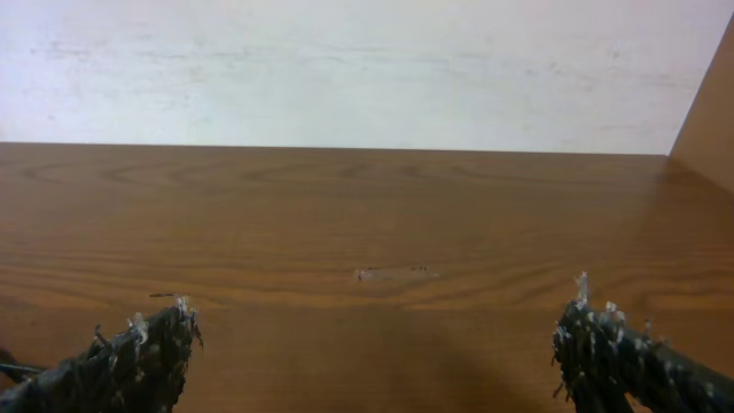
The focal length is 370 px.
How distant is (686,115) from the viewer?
0.60m

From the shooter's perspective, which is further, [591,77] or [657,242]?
[591,77]

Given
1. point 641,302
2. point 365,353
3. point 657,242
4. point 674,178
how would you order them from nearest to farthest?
1. point 365,353
2. point 641,302
3. point 657,242
4. point 674,178

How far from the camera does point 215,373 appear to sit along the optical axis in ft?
0.87

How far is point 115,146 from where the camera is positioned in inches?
23.53

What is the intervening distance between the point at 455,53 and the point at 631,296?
1.271 ft

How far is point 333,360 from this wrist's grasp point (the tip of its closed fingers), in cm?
20.3

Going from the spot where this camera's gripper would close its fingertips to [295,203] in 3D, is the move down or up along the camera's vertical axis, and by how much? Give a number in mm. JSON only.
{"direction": "up", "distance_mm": 36}

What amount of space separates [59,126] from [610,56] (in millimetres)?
865

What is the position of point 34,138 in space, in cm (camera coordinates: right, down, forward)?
(-53.2, -10.7, 59.7)

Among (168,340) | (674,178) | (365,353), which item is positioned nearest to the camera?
(168,340)

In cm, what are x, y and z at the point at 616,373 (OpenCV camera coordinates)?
(5.0, 3.3, 7.3)

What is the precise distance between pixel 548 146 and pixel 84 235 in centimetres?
66.9

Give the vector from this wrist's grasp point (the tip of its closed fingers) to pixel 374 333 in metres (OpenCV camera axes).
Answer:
(0.009, 0.070, 0.207)

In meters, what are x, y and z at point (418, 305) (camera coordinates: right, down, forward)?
(0.048, 0.089, 0.328)

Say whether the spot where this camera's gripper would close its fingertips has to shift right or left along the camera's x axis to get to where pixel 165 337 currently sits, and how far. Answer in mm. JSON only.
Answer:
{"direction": "left", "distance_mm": 45}

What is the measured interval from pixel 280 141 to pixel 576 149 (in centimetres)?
49.9

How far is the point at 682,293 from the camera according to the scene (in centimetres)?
35.2

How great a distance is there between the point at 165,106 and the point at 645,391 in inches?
25.62

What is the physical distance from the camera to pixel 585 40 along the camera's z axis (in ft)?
1.78

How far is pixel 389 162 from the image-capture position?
0.58 m

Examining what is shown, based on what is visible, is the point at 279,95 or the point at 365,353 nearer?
the point at 365,353

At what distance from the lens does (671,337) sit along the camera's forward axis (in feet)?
1.00

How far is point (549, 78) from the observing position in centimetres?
56.9

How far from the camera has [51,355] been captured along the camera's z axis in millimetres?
273

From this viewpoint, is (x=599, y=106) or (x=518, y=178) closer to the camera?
(x=518, y=178)

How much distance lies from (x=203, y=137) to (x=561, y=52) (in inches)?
22.43
